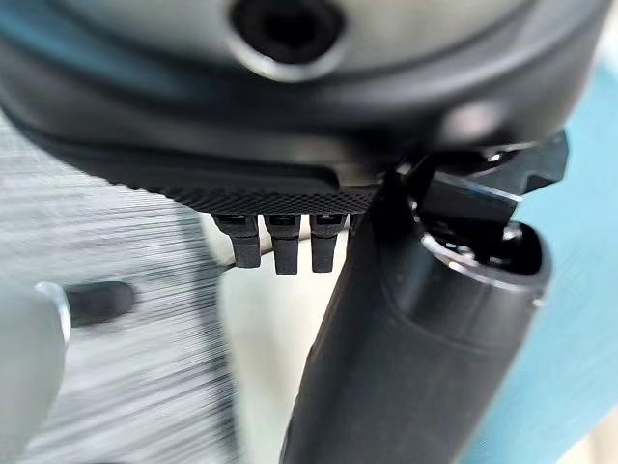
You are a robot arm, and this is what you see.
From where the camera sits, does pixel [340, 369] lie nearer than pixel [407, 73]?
no
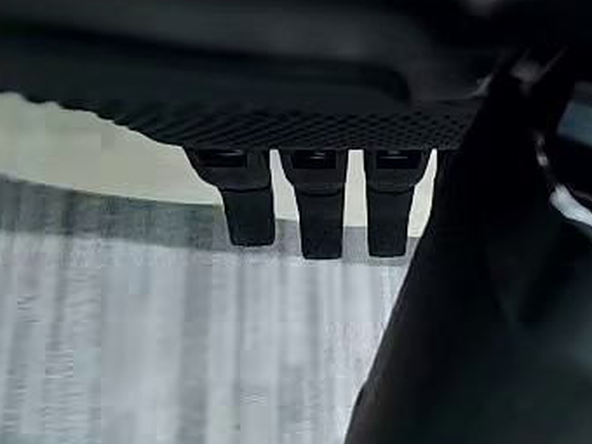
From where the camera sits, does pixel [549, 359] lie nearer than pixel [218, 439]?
yes
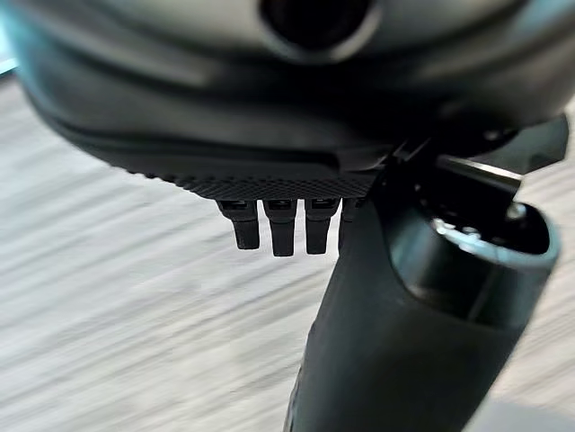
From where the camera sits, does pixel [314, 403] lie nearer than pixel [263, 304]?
yes
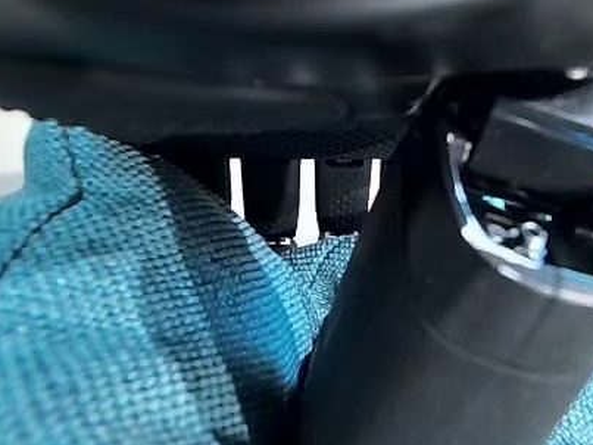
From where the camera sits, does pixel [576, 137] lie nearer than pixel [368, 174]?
yes
